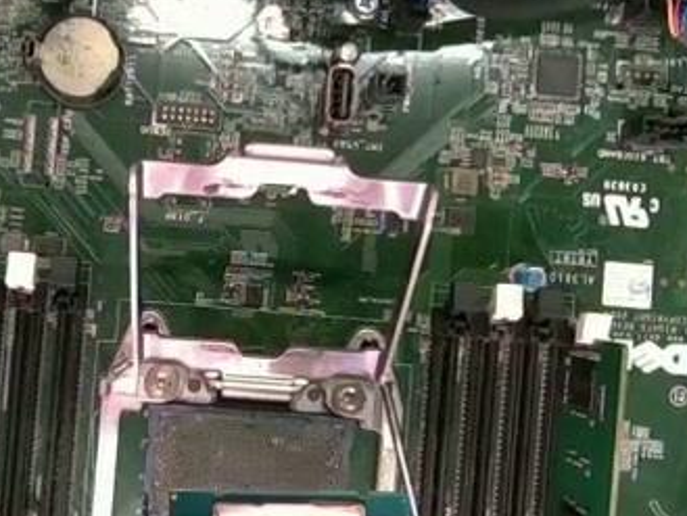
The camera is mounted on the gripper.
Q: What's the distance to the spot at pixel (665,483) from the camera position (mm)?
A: 224 millimetres
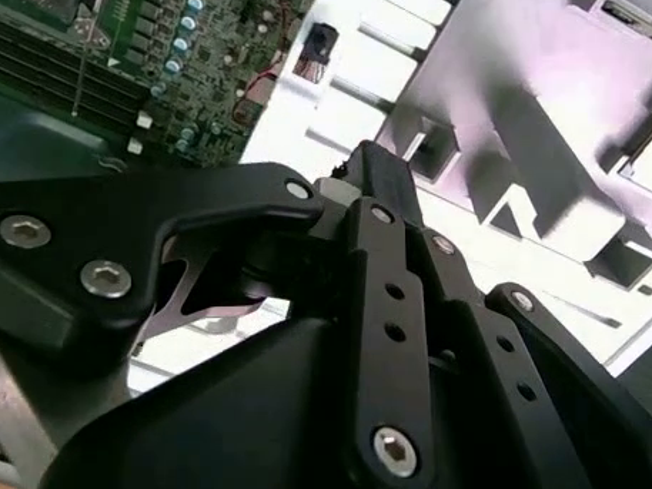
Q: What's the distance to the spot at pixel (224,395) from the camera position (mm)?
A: 72 millimetres
